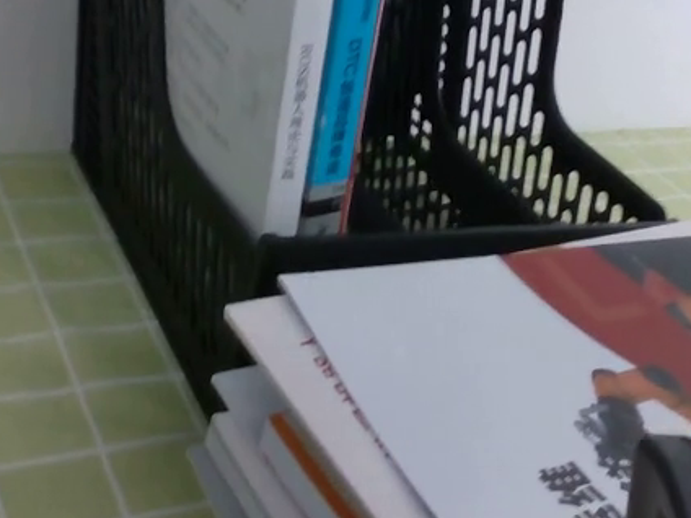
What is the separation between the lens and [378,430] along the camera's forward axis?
344mm

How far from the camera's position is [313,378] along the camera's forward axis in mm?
360

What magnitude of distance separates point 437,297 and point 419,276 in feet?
0.05

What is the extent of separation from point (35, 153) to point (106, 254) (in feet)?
0.37

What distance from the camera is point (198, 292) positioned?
1.589ft

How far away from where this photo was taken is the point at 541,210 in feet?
2.00

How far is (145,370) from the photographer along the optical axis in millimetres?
498

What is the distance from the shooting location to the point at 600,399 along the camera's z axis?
0.39 m

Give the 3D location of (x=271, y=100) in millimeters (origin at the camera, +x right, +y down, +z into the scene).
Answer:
(-29, -63, 393)

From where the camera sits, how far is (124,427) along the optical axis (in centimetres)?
46.3

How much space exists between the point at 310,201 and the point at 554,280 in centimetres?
11.8

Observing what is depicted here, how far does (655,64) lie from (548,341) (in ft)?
1.70

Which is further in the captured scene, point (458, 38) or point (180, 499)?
point (458, 38)

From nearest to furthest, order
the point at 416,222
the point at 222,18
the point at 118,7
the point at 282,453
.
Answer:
the point at 282,453, the point at 222,18, the point at 118,7, the point at 416,222

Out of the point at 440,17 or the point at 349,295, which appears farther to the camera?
the point at 440,17

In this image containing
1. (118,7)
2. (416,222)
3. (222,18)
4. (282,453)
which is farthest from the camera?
(416,222)

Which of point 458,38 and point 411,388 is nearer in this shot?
point 411,388

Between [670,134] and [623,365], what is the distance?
0.53 meters

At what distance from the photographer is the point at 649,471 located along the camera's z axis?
109 millimetres

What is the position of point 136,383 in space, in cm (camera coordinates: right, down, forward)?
(-10.3, 6.2, 48.8)

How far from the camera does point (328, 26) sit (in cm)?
37.5

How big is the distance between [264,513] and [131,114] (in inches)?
10.36

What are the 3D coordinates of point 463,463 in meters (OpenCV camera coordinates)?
(0.040, 0.070, 0.340)
